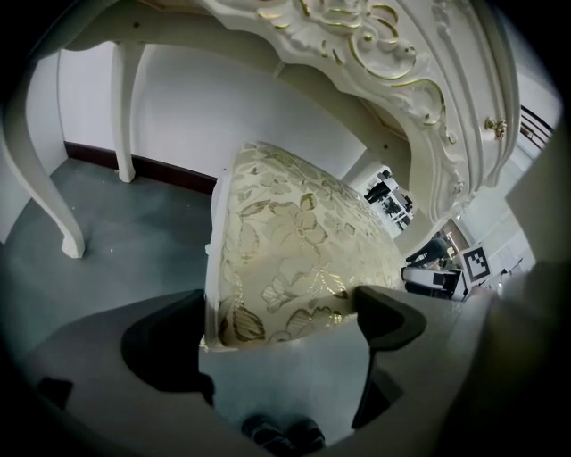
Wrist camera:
Depth to the dark skirting at 169,169, please. No need to be exact. Spell it out. -> Four hundred twenty-seven millimetres
What's the depth to the cushion at 286,249? No need to be exact. Spell it out. -> Ninety-three millimetres
Depth reading at point 254,284? No need to be exact. Spell it out. -> Seventy-four millimetres
Depth of point 332,268 from the viewer? No need to be exact. Spell it out. -> One hundred millimetres
distance from camera to point 352,315? No need to be exact. Spell it out. -> Ninety-one millimetres
Please tell me the depth of point 282,220 as seen from the camera. No need to be exact. Spell it out. -> One hundred one millimetres
In three-dimensional space, how far apart are the cushion at 286,249 and the dark skirting at 169,169? No need to be exact. Spell it out. -> Six hundred nineteen millimetres
How long would a straight line from point 227,254 to point 254,284 be? No need to be exact. Spell it out. -> Twenty-four millimetres
